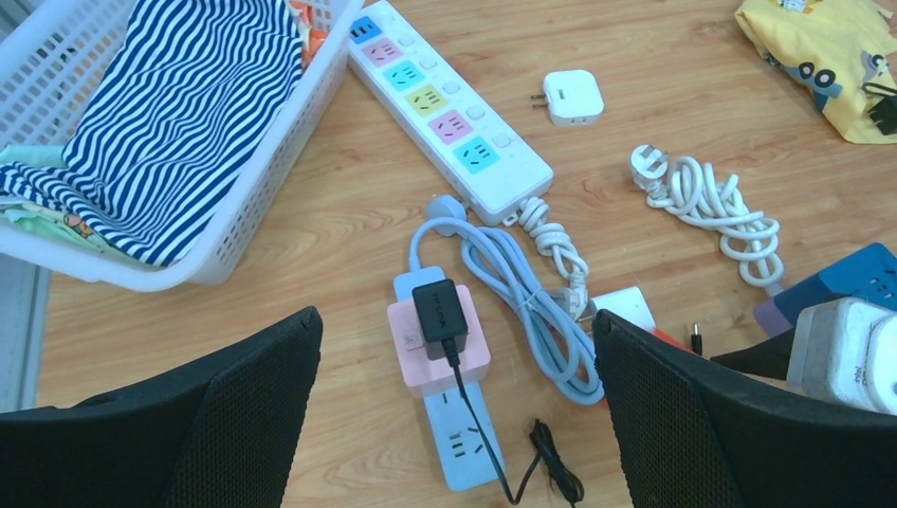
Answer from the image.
After a vertical cut through the gripper's center, which piece, right or left, should I keep to hold on to the white square adapter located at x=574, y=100? Answer in JSON.
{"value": "right"}
If the camera fired its flash, would the white square adapter catch less of that light than the black plug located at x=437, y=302? Answer in JSON.
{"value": "yes"}
Which answer, right or left, is the mistaken side of the gripper where the white square adapter sits in the camera view? Answer in JSON.
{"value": "left"}
Sweeping a ruler's edge top-to-bottom across the picture, which object does it meet first, the black plug or the white square adapter? Answer in JSON.
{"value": "the white square adapter"}
